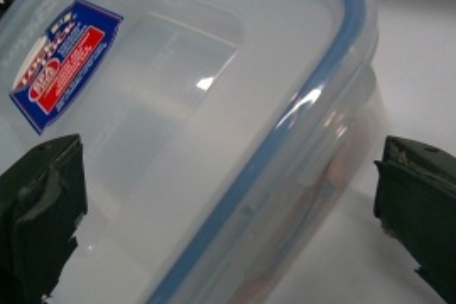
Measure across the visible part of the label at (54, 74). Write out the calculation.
Real size: about 5.1 cm
Opposite edges: (26, 119), (97, 8)
Size in the image = sqrt((97 - 26)^2 + (119 - 8)^2) = 132 px
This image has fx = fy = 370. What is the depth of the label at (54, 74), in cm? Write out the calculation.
Distance = focal length * real size / size in the image = 370 * 5.1 / 132 = 14.3 cm
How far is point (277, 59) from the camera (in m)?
0.089
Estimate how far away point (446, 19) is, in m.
0.139
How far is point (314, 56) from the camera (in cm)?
8.4
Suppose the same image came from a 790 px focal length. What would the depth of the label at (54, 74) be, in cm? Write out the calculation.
Distance = focal length * real size / size in the image = 790 * 5.1 / 132 = 30.5 cm
